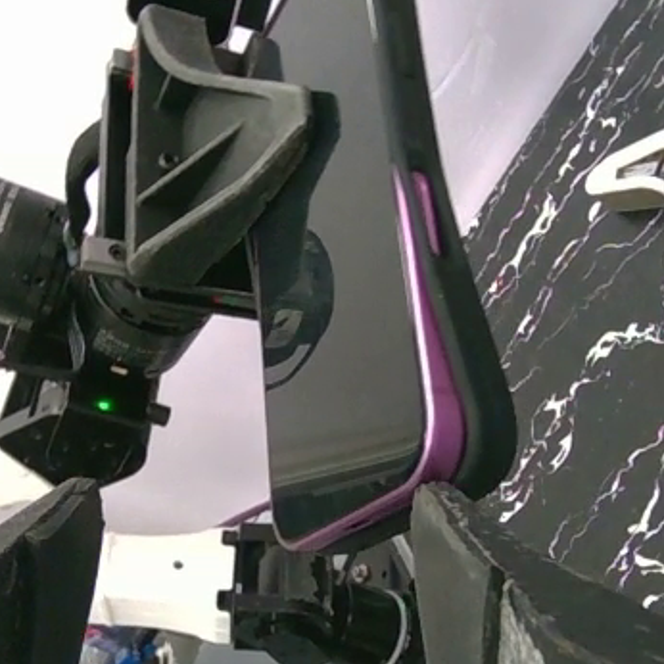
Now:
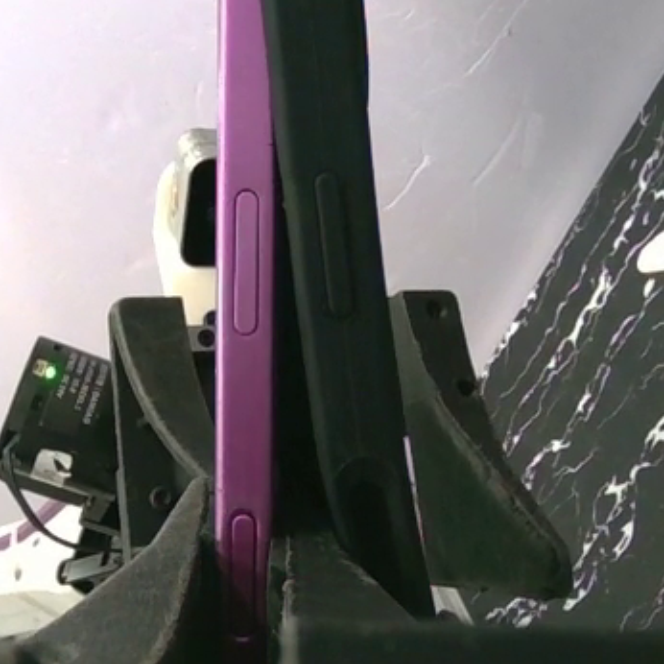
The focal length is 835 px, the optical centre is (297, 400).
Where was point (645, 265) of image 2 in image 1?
[593, 187]
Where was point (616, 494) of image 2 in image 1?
[555, 409]
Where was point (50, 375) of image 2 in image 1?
moved
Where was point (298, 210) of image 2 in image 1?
moved
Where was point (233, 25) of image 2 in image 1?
moved
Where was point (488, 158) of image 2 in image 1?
[439, 80]
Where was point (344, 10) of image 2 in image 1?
moved
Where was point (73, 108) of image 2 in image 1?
out of view
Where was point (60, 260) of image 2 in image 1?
out of view
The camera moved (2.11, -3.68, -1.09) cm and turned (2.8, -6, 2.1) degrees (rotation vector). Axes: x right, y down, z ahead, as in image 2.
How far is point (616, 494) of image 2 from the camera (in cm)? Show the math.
Match in image 1: (555, 409)
Lens distortion: small
Corrected for the turn = (555, 409) rotated by (-2.8, 6, -2.1) degrees = (656, 440)
Parallax in y = 440 - 494 = -54 px
Pixels from centre = 440 - 400 = 40 px
Depth = (focal length * move down - pixels from centre * move ahead) / parallax = (835 * (-3.68) - 40 * (-1.09)) / (-54) = (-3072.8 - (-43.6)) / (-54) = -3029.2 / (-54) = 56.1 cm
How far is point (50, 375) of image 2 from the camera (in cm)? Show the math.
Match in image 1: it moved, so can't triangulate
Estimated depth ≈ 32.8 cm
